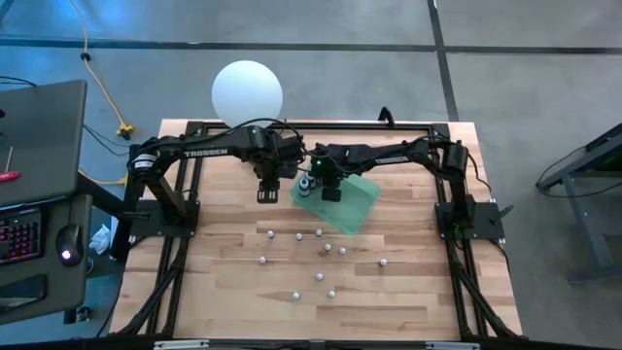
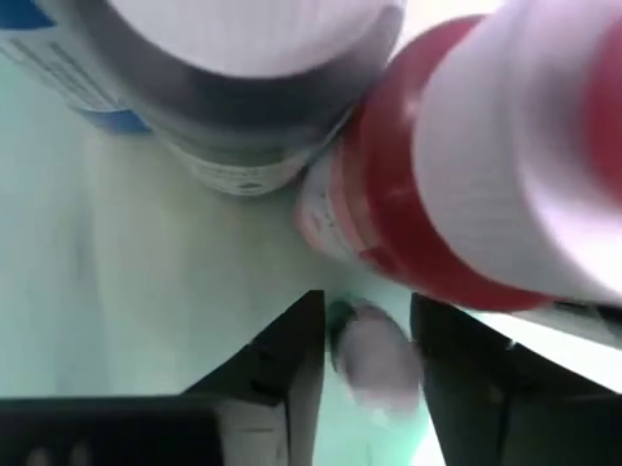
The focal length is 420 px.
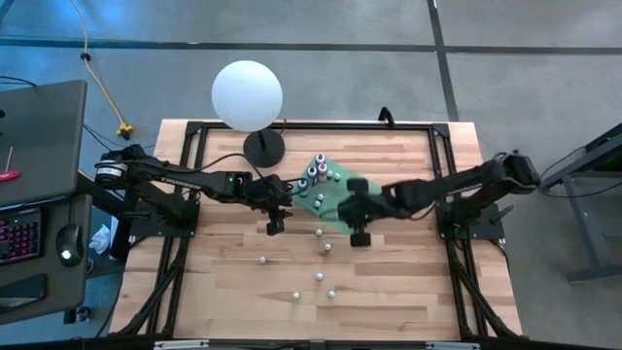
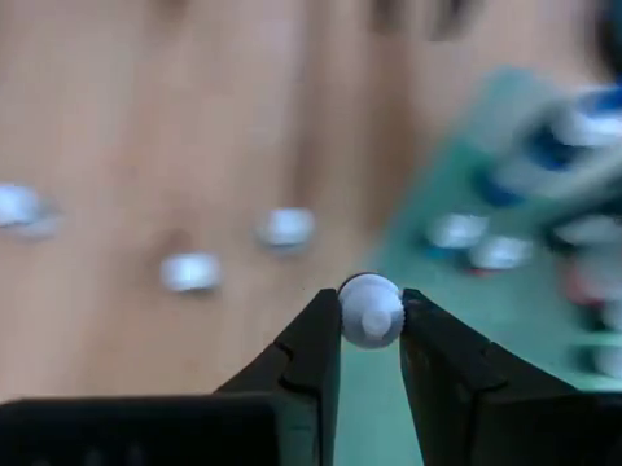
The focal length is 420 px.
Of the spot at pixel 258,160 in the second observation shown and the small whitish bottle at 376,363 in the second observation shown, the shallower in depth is the spot at pixel 258,160 in the second observation shown.
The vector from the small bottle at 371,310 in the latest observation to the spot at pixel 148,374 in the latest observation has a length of 0.18m.
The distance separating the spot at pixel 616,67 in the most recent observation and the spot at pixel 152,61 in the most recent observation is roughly 0.35m.
